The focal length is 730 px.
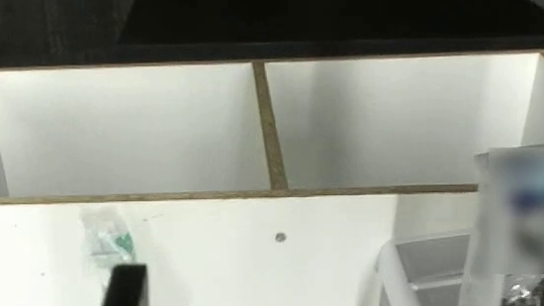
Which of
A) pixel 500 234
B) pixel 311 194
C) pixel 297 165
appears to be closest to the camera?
pixel 500 234

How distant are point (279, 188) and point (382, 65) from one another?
314mm

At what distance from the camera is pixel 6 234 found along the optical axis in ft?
1.666

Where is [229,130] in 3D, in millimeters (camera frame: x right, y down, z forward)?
(-47, -25, 810)

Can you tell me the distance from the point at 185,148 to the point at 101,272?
305 millimetres

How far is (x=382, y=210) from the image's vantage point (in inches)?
20.51

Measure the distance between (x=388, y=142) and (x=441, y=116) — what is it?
2.46 inches

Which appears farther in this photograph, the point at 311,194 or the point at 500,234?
the point at 311,194

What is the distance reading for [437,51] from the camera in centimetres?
80.9

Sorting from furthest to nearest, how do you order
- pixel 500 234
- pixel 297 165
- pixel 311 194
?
pixel 297 165 → pixel 311 194 → pixel 500 234

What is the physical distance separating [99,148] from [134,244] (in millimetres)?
314

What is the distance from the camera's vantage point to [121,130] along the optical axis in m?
0.802

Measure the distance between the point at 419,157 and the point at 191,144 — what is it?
0.259 meters

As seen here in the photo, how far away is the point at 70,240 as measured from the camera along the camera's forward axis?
51.3 centimetres

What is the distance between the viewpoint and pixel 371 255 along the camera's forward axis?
0.536m

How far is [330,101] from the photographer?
0.808 m

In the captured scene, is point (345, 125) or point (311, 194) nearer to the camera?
point (311, 194)

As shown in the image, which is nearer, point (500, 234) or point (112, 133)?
point (500, 234)

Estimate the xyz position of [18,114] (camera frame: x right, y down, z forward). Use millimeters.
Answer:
(-279, -43, 787)

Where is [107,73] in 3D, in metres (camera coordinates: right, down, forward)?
(-0.176, -0.084, 0.775)

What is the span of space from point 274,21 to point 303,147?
0.157 metres

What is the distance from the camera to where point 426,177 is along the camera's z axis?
855 millimetres

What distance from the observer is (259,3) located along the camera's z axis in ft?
3.127
